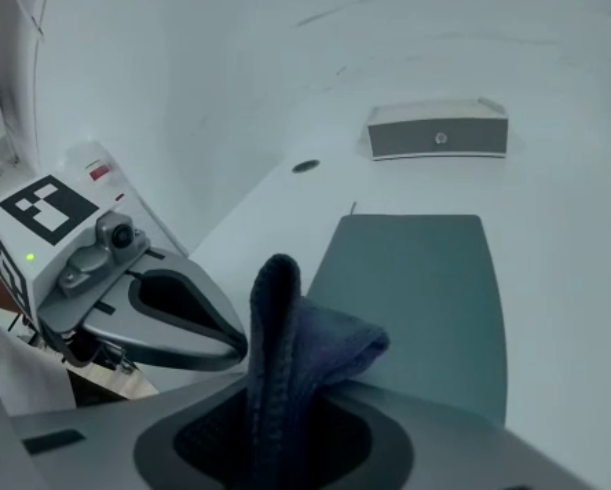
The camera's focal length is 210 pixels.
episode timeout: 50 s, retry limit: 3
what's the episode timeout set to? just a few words 50 s
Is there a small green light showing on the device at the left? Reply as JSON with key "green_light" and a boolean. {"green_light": true}
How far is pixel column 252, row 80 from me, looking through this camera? 0.452 m
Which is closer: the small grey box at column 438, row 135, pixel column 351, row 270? pixel column 351, row 270
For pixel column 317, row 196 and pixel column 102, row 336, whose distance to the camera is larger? pixel column 317, row 196
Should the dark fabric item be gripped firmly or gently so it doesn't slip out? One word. firmly
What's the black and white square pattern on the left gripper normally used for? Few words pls visual tracking / pose estimation
